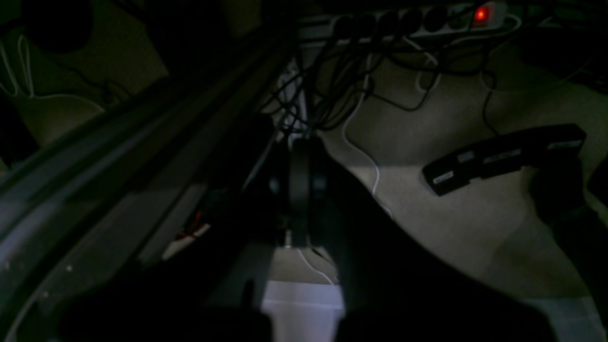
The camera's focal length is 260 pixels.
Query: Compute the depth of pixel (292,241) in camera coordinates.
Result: It's roughly 0.095 meters from the lens.
